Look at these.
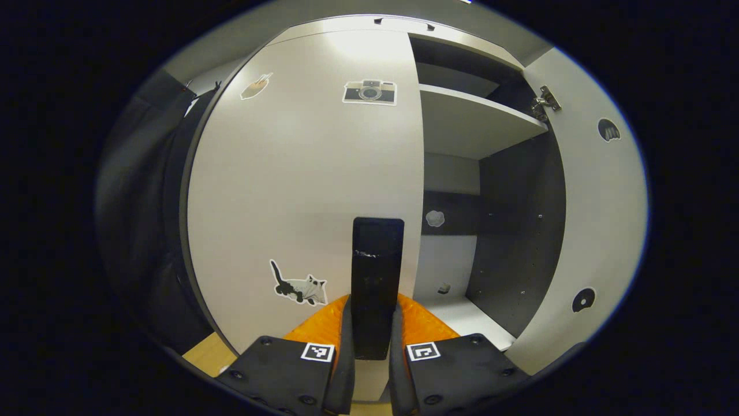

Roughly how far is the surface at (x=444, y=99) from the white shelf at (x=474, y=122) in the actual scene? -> Looks like 8.6 cm.
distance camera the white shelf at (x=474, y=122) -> About 23.8 cm.
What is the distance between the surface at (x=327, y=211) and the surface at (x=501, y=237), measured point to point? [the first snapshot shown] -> roughly 39.5 cm
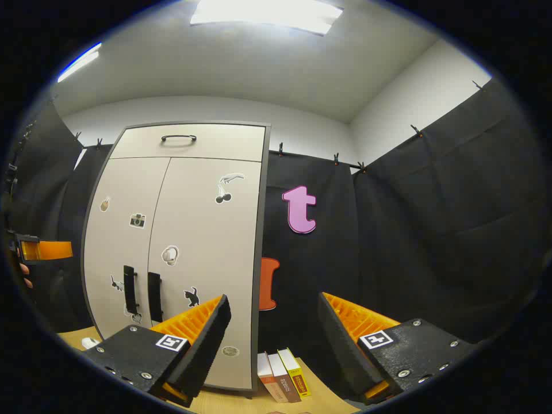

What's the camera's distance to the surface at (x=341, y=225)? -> The depth is 101.5 cm.
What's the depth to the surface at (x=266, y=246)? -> That's 86.6 cm.
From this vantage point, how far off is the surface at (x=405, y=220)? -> About 78.2 cm from the camera.
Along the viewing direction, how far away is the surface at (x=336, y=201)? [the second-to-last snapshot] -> Depth: 14.5 cm.
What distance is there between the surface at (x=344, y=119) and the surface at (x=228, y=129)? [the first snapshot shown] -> I'd say 13.8 cm.
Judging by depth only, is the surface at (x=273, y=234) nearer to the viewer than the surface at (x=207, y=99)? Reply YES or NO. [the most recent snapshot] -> YES
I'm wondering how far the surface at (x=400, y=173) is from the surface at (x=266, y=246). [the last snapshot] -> roughly 86.0 cm
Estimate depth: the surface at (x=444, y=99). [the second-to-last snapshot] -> Depth: 19.2 cm.
